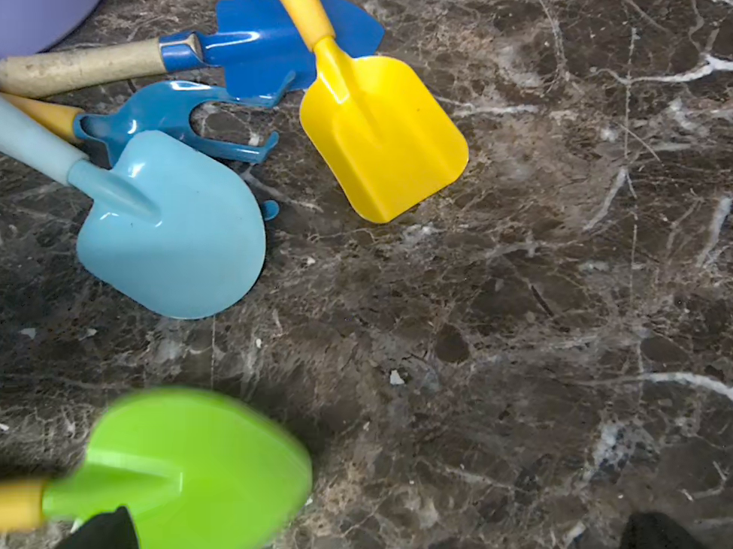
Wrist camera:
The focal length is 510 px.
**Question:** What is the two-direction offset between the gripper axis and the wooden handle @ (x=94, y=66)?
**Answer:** 153 millimeters left and 46 millimeters up

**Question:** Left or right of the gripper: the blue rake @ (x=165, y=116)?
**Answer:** Left

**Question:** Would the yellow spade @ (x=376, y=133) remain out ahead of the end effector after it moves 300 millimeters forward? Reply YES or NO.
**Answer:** NO

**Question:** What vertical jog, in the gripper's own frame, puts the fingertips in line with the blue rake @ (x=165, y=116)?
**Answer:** 23 millimeters up

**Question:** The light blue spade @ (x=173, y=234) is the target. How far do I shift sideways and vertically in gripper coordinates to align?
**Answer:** 102 millimeters left and 21 millimeters down

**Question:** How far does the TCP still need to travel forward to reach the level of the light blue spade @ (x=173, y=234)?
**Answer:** 166 millimeters

